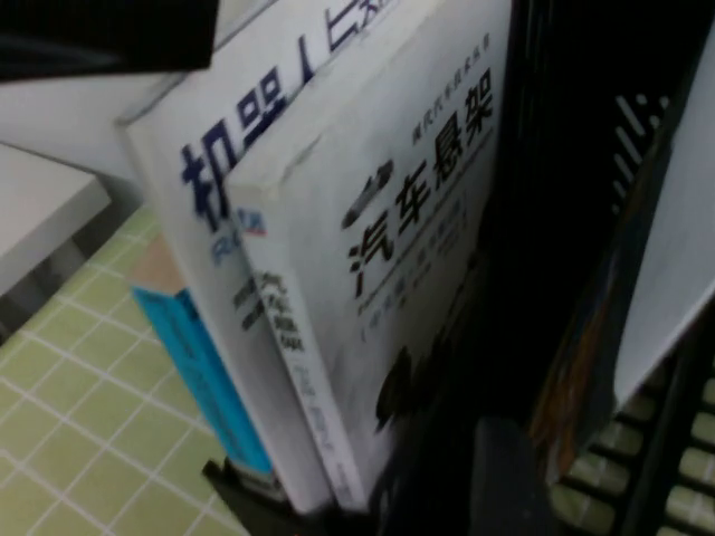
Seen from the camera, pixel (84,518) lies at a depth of 37.3 cm.
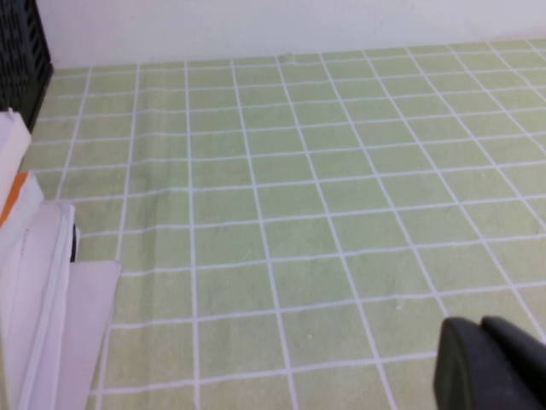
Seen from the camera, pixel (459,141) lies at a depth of 38.1 cm.
